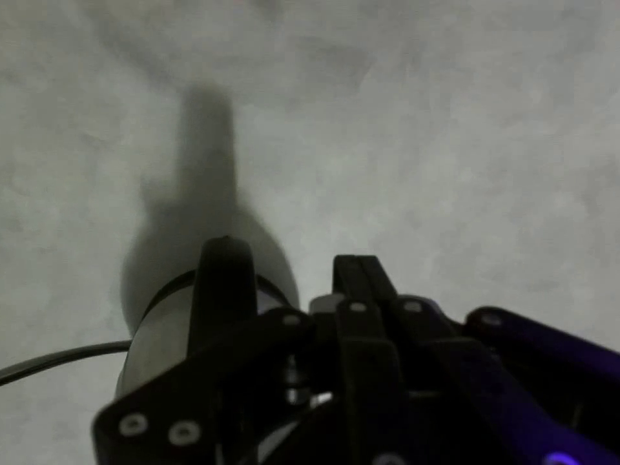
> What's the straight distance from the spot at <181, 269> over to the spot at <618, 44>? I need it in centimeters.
About 46.1cm.
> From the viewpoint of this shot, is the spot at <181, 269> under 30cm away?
Nope.
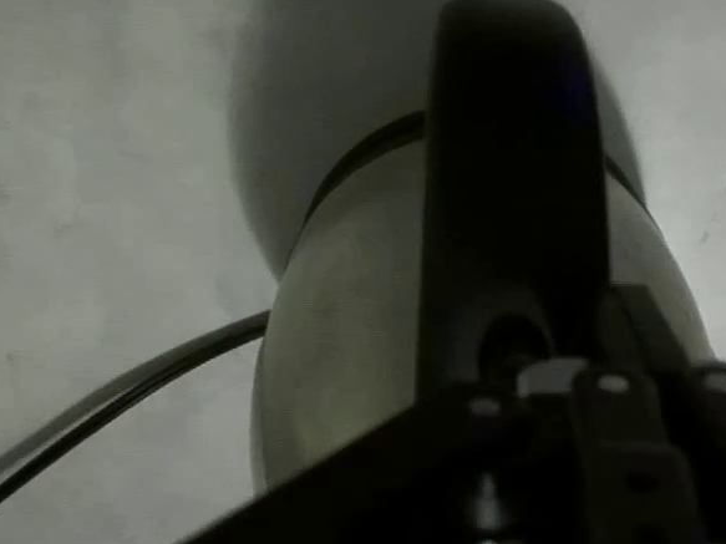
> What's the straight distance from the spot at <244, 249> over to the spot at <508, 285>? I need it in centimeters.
About 26.3cm.
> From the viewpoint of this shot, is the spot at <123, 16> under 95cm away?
Yep.
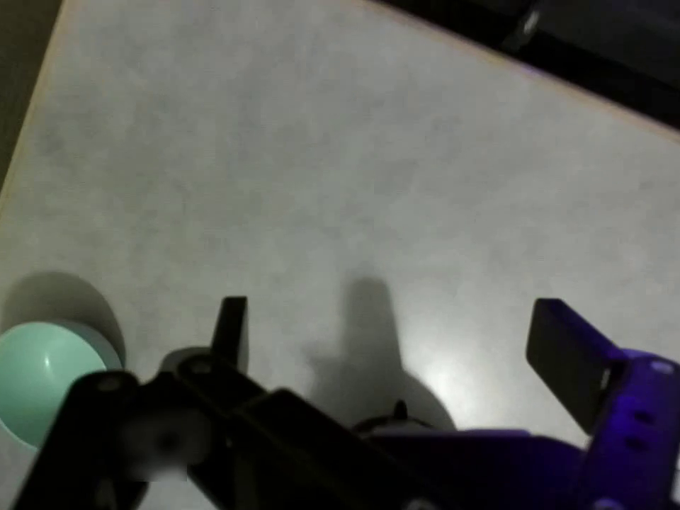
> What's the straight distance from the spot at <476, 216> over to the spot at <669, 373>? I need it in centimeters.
About 43.1cm.
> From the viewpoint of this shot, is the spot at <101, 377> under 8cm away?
Nope.
